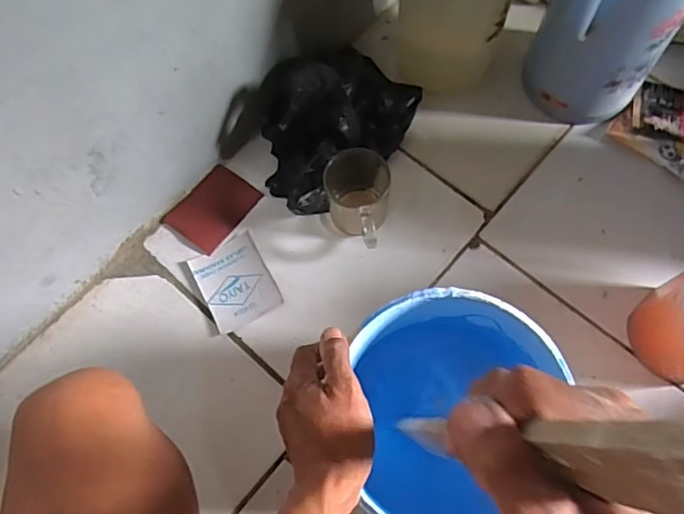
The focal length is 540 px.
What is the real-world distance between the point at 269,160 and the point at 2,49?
0.32 m

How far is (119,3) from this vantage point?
44.6 centimetres

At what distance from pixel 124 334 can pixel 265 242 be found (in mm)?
188

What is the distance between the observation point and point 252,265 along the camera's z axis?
624 millimetres

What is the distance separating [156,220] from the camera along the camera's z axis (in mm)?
650

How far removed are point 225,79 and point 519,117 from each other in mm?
365

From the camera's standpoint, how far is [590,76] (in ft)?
1.88

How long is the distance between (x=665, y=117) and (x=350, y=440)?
54.4 cm

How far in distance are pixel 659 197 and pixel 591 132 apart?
4.23 inches

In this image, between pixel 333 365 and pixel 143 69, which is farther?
pixel 143 69

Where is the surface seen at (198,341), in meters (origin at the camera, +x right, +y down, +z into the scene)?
(-0.158, 0.093, 0.596)

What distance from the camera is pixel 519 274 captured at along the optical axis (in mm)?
605

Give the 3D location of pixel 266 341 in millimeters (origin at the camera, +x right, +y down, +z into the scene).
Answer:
(-84, 94, 599)

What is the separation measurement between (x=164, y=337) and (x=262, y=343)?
0.360 ft

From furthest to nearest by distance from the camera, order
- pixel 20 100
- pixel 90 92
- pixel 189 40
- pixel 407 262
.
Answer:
pixel 407 262, pixel 189 40, pixel 90 92, pixel 20 100

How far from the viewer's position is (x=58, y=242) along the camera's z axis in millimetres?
565

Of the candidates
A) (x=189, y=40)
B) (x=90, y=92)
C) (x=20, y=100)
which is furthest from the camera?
(x=189, y=40)

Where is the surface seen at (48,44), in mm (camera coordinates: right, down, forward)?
(-228, -165, 420)

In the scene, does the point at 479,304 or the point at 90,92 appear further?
the point at 90,92

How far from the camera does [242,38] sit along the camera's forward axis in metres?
0.57

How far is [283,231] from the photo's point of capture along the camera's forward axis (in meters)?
0.64

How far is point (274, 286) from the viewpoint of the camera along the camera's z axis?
61.4cm

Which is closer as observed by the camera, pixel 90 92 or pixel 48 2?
pixel 48 2
